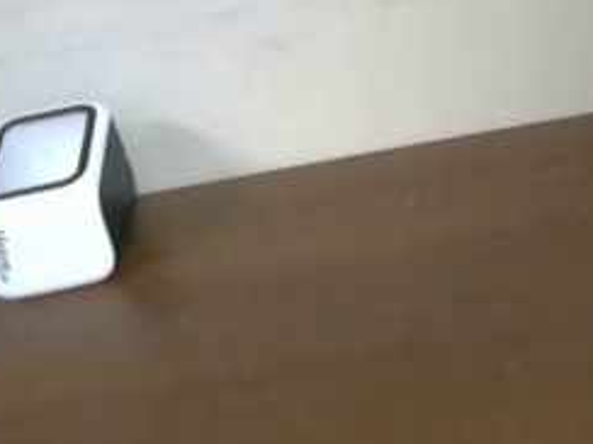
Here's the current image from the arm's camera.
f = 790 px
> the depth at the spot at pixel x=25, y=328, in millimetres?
About 520 millimetres.
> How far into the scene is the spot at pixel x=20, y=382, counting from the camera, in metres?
About 0.467 metres.
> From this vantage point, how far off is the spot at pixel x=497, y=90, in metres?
About 0.595 metres.
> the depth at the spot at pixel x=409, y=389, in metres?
About 0.369 metres.
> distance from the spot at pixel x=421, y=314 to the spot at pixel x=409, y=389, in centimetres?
About 6.1 centimetres.
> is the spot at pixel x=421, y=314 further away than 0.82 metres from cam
No.
